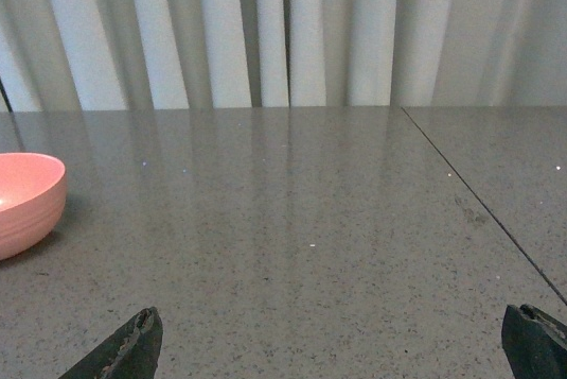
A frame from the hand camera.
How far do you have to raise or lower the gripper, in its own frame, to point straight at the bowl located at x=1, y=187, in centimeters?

10.0 down

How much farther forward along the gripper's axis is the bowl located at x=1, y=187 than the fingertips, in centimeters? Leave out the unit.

28.1

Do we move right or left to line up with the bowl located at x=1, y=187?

left

